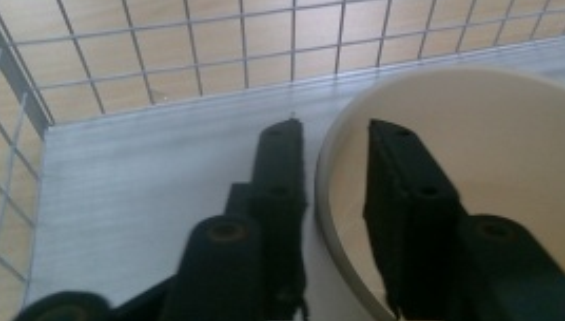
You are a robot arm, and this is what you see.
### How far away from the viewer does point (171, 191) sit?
Approx. 205 mm

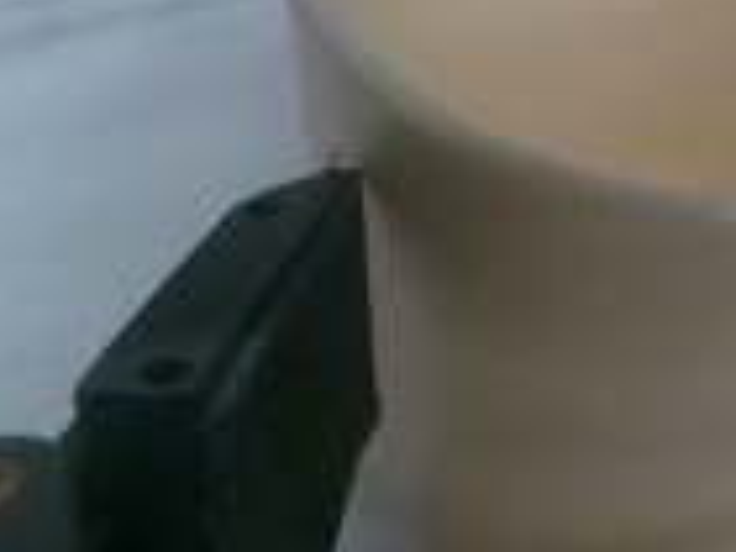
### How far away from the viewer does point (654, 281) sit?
Approx. 84 mm

